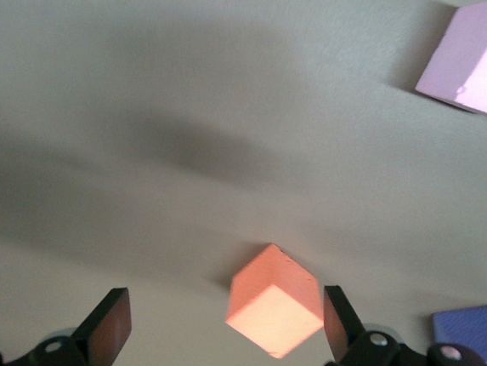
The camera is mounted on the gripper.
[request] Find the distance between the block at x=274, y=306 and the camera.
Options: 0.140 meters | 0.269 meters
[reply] 0.269 meters
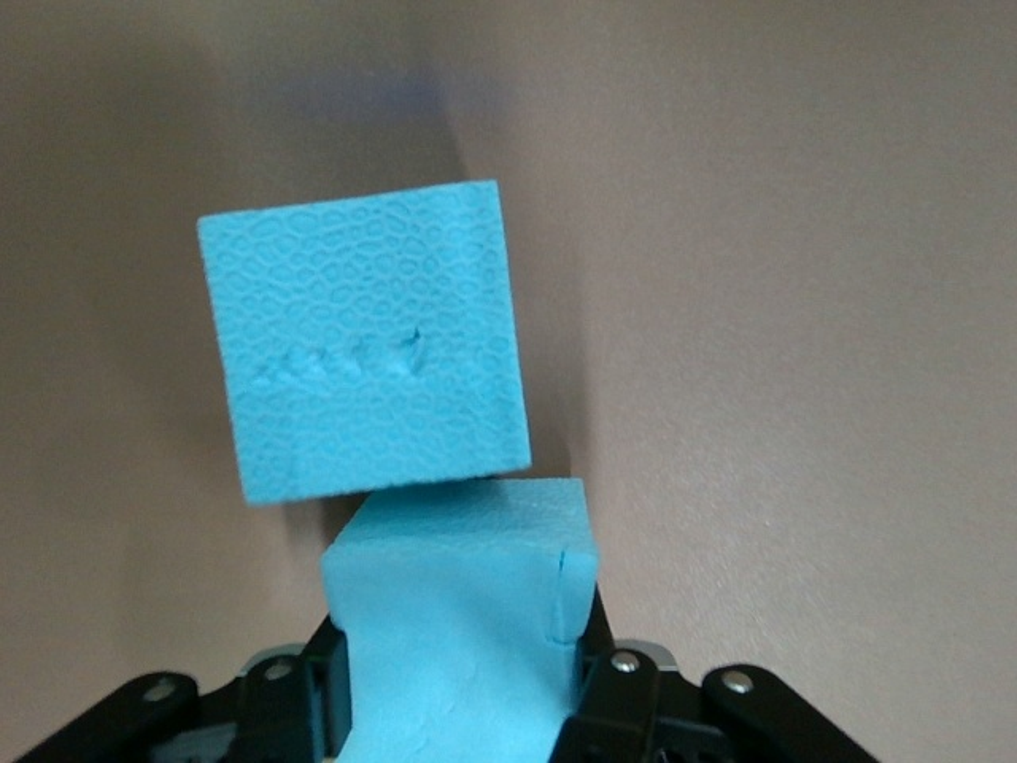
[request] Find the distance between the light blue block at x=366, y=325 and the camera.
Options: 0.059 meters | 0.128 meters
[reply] 0.128 meters
